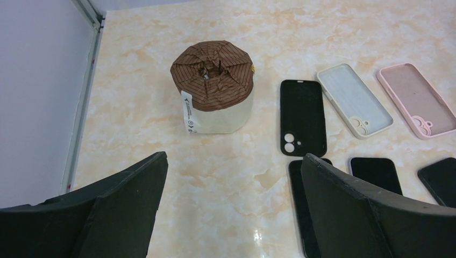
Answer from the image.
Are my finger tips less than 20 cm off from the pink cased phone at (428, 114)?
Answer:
No.
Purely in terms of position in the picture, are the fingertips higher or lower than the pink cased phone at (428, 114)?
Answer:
Lower.
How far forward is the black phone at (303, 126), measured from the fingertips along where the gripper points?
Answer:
18.6 cm.
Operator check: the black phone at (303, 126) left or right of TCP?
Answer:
Right.
